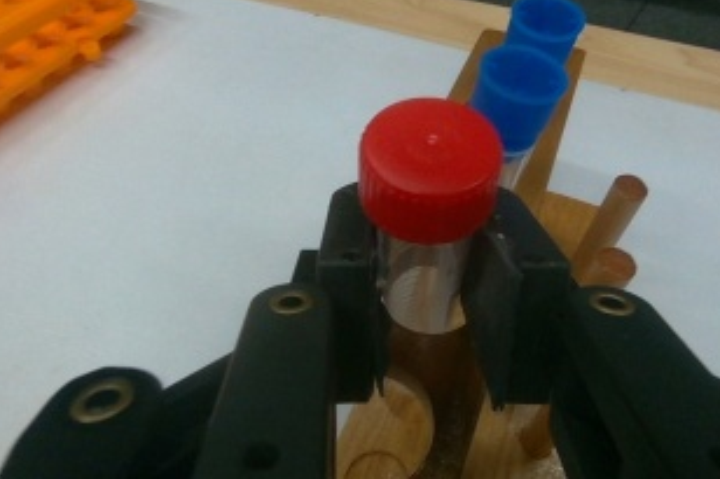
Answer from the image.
Work out how far the red cap is from the camera's viewpoint. Answer: 7.8 centimetres
I'm curious how wide the red cap is. Answer: 2.0 centimetres
